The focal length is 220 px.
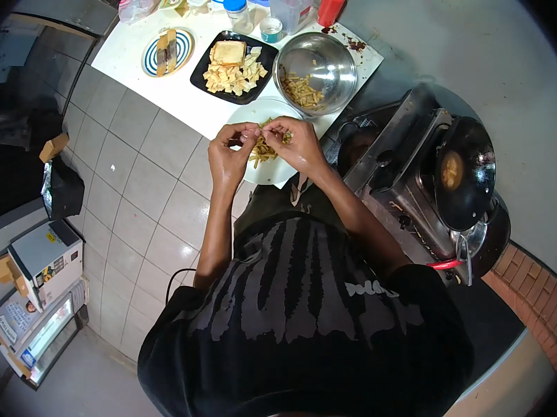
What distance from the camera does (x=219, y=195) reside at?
367mm

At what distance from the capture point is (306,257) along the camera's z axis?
0.327 meters

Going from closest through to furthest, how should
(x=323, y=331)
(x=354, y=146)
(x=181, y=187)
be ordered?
(x=323, y=331), (x=354, y=146), (x=181, y=187)

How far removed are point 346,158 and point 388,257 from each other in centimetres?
95.8

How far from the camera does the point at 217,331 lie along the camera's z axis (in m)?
0.193

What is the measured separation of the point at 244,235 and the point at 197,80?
1.619 feet

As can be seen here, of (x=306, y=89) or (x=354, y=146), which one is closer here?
(x=306, y=89)

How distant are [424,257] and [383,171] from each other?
0.436 meters

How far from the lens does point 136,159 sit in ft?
4.402

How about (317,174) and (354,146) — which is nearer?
(317,174)

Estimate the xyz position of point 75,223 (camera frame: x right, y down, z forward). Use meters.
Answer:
(-2.079, 0.136, 1.453)

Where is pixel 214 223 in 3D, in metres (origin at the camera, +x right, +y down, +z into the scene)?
(-0.116, 0.027, 0.379)

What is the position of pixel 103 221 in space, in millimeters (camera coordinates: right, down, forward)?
(-1592, 101, 1465)

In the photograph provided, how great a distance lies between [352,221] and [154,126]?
1479 mm

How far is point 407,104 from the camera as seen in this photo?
56.2 cm

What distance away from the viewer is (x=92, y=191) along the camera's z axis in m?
1.399

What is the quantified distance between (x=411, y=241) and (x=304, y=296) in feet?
2.102

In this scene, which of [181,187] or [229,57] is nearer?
[229,57]

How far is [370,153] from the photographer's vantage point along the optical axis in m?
0.618

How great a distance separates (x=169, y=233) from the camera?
149.3cm

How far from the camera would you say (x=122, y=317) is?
1816mm

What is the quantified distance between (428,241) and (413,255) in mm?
127

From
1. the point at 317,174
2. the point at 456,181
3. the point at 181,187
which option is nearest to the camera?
the point at 317,174
